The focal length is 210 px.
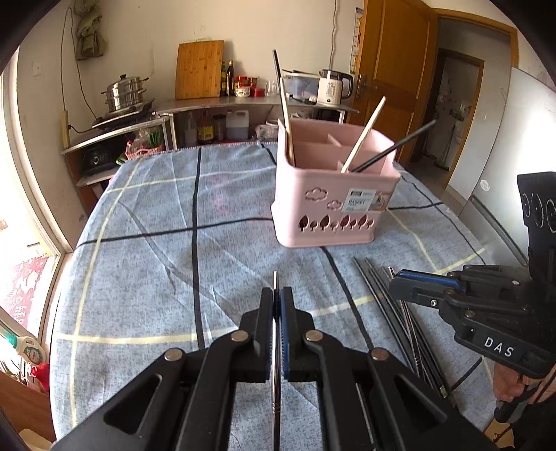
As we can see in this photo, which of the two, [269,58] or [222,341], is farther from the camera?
[269,58]

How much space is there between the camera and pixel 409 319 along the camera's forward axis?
0.204 m

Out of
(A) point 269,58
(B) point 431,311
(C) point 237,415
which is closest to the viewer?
(C) point 237,415

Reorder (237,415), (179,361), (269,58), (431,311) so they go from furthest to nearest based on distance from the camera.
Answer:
(269,58) > (431,311) > (237,415) > (179,361)

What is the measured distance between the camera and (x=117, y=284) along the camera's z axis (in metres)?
0.205

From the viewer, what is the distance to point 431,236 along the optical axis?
31.2 centimetres

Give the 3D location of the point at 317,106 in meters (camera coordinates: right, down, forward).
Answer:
(0.243, -0.757, 1.040)

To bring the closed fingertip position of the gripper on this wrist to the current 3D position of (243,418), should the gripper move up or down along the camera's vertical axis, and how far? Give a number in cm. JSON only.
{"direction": "down", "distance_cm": 11.5}

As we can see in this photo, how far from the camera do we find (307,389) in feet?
0.504

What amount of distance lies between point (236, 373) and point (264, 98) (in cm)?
142.2

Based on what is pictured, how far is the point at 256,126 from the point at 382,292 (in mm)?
1504

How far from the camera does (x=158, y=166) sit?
0.414 meters

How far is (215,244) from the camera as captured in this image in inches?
10.42

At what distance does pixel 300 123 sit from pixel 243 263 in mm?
193

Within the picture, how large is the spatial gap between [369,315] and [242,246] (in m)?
0.174

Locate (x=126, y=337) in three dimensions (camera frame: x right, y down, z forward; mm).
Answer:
(-154, 102, 165)

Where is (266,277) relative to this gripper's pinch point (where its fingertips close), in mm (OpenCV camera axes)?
(-9, 8, 103)

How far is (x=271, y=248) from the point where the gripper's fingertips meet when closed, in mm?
141

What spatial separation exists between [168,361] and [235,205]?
0.921 ft

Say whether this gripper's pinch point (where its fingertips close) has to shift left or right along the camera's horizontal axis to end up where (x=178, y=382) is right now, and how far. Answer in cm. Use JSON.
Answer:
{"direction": "left", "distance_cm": 3.2}

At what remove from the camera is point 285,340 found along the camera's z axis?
7.9cm

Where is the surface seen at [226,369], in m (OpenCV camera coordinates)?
(-0.016, 0.044, 0.061)

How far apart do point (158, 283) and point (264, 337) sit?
187 millimetres

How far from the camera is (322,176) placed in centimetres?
20.9

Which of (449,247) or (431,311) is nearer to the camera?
(431,311)

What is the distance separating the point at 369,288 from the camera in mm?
234

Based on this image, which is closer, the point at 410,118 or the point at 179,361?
the point at 179,361
